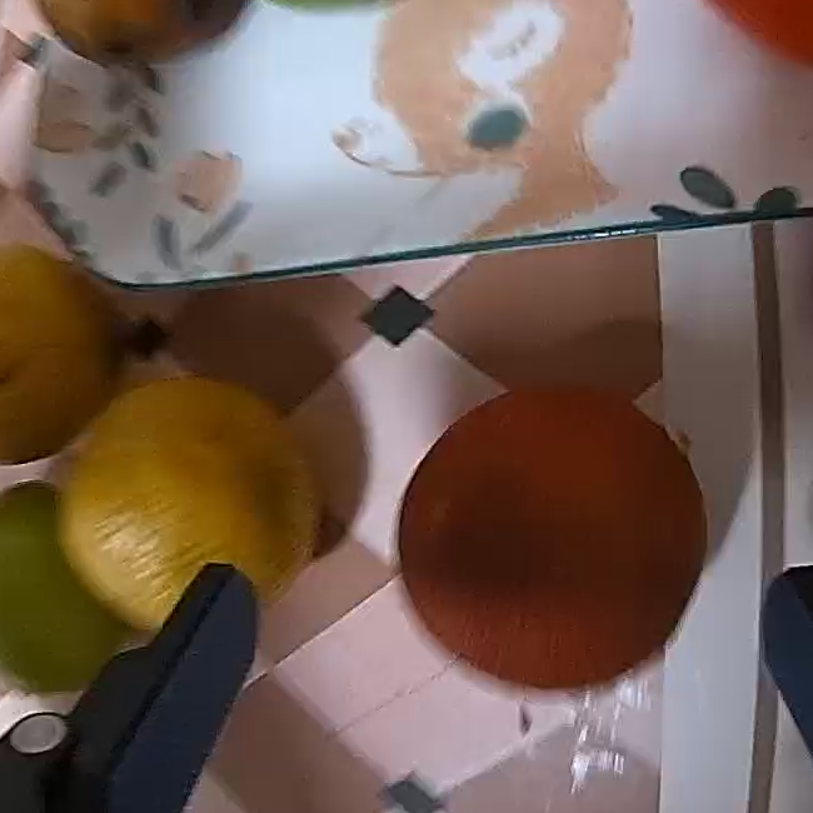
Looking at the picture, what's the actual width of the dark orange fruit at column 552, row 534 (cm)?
approx. 5.0 cm
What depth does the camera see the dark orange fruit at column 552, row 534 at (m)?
approx. 0.112 m
